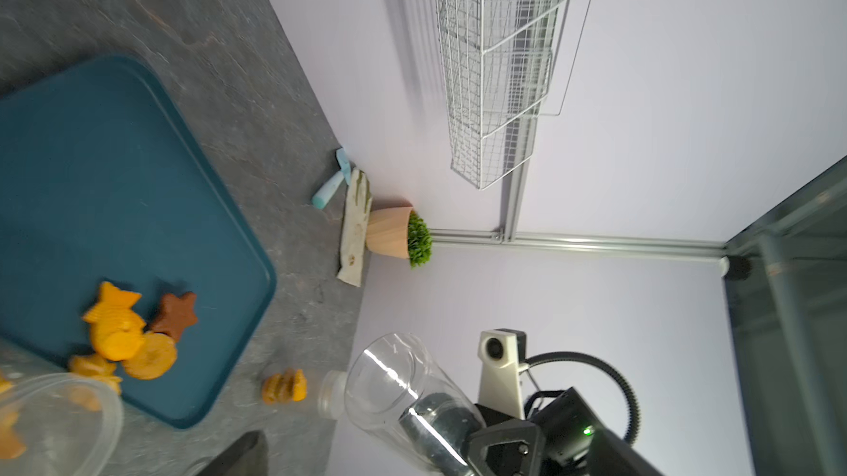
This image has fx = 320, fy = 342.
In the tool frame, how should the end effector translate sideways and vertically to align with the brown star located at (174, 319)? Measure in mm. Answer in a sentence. Aligning the claw with the brown star located at (174, 319) in the gripper frame takes 242 mm left and 100 mm down.
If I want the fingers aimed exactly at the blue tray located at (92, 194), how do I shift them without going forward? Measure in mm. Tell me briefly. Approximately 265 mm left and 20 mm up.
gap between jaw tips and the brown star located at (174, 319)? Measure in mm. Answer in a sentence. The fingertips are 330 mm from the brown star located at (174, 319).
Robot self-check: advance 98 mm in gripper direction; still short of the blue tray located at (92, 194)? Yes
